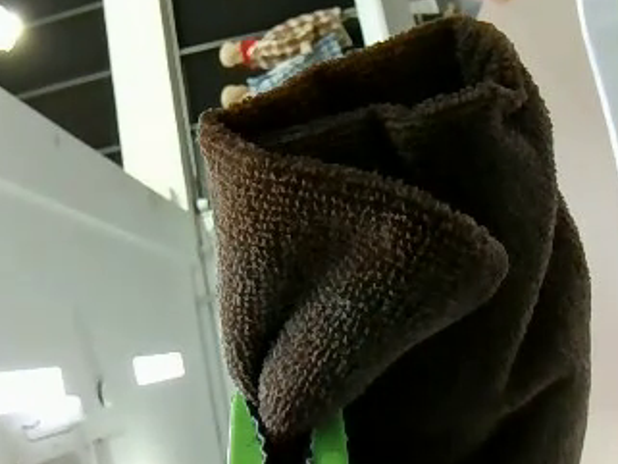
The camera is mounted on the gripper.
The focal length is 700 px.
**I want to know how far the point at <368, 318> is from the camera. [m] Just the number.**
0.12

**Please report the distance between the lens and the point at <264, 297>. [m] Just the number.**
0.13

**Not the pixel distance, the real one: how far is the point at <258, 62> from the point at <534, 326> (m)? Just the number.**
4.75

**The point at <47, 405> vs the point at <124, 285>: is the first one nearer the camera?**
Yep.

